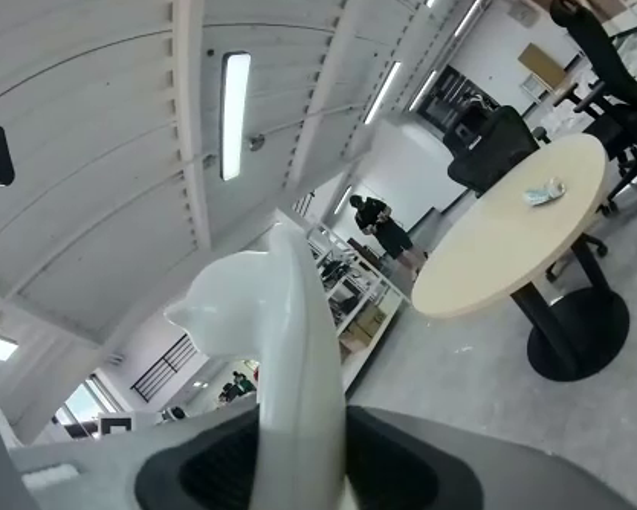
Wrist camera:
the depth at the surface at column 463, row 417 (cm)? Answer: Around 96.7 centimetres
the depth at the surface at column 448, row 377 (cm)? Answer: Around 136.2 centimetres
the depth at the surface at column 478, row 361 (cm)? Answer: Around 122.8 centimetres
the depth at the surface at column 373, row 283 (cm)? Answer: Around 323.1 centimetres
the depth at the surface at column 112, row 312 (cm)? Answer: Around 216.8 centimetres
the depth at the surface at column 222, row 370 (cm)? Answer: Around 735.6 centimetres
